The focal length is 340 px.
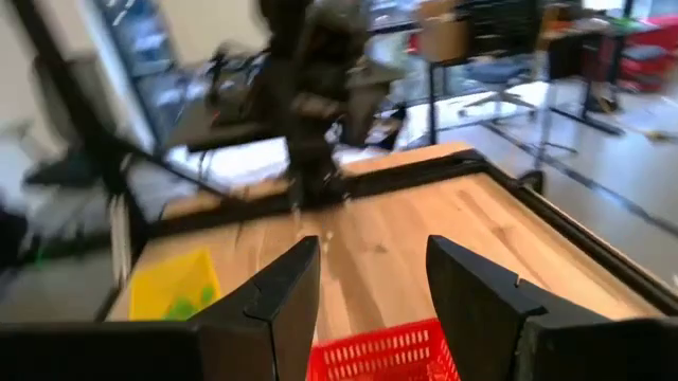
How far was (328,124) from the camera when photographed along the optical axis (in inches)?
13.23

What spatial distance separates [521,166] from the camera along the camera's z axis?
2488mm

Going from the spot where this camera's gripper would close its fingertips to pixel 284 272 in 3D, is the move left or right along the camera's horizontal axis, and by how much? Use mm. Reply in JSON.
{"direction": "left", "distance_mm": 24}

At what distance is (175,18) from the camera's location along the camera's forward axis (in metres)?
2.70

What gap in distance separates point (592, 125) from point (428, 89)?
1.54 meters

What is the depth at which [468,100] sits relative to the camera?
3627 millimetres

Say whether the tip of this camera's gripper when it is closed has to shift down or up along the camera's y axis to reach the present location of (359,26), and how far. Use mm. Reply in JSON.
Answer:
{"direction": "up", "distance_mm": 165}

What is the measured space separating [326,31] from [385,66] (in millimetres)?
922

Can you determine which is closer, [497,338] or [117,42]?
[497,338]

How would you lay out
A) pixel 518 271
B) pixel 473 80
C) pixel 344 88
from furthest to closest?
1. pixel 473 80
2. pixel 518 271
3. pixel 344 88

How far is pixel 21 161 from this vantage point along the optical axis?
2.20 metres

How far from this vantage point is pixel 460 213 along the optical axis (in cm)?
63.1

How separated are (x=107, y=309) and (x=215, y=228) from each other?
227 mm

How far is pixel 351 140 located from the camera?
293 mm

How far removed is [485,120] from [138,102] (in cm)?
337.3

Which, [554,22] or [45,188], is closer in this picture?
[45,188]

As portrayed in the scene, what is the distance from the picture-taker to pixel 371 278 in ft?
1.71

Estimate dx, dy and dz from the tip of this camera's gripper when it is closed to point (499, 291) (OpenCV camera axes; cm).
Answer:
(2.0, 0.2, -4.2)

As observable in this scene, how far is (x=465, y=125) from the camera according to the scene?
3.31m

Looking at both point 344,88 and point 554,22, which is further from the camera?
point 554,22

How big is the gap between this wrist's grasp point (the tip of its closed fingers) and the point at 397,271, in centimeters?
43.6

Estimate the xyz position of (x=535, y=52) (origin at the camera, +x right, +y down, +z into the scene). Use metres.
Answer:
(1.259, -0.913, 2.252)

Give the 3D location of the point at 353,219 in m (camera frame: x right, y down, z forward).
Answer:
(0.015, 0.057, 0.661)

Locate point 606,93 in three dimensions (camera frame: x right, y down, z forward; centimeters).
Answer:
(241.1, -89.2, 313.3)

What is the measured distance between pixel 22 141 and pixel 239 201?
2.29m

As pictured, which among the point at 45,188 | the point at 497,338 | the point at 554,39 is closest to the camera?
the point at 497,338

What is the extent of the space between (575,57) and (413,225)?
332.4 centimetres
